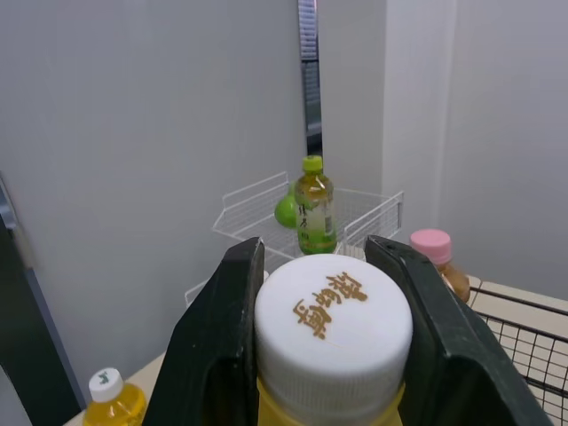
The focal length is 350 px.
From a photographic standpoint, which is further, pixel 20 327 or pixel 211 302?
pixel 20 327

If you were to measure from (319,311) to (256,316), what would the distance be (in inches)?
0.49

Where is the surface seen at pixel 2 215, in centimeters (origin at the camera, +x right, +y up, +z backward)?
(-40.0, -0.2, -48.6)

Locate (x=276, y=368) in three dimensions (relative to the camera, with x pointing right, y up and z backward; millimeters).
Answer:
(-2, -28, -63)

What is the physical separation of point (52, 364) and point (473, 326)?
718 millimetres

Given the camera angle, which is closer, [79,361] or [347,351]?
[347,351]

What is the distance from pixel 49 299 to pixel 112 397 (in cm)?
31.7

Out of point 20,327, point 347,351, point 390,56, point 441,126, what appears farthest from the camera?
point 441,126

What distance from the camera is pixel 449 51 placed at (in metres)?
1.02

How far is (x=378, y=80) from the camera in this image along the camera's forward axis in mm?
849

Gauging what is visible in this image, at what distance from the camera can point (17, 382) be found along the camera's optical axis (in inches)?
21.79

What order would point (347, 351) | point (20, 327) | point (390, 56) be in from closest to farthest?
point (347, 351), point (20, 327), point (390, 56)

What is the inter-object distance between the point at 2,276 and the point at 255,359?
1.963 ft

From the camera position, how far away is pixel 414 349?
6.5 cm

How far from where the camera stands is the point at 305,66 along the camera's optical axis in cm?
96.5

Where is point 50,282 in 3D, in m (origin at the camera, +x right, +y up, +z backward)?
(-0.395, -0.115, -0.578)

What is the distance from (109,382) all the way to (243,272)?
36.3 centimetres

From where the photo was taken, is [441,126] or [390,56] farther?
[441,126]

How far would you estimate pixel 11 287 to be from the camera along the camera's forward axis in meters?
0.51

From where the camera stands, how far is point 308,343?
6.3 cm

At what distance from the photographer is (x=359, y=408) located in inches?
2.46

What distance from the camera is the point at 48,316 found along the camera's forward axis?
22.65 inches
